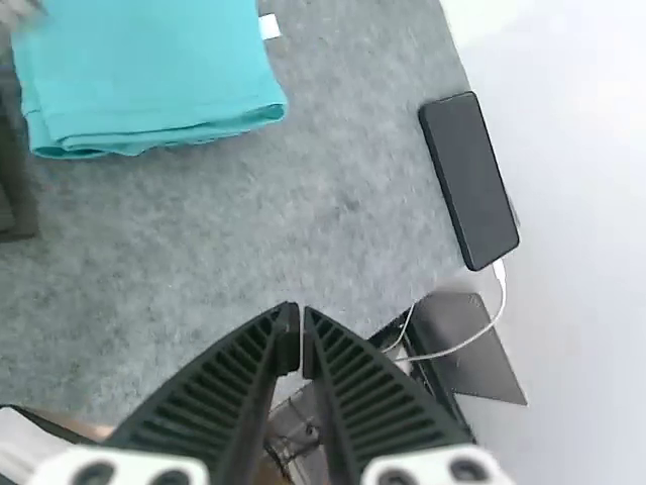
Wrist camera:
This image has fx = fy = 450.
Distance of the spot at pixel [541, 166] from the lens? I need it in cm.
Around 76.8 centimeters.
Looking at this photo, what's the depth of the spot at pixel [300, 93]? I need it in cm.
The depth is 35.2 centimeters.
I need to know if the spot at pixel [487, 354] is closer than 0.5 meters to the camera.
no
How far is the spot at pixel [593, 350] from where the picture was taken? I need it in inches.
About 33.7 inches from the camera.
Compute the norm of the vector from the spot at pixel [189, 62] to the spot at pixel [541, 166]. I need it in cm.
They're about 66.1 centimeters apart.
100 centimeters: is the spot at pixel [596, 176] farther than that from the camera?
no
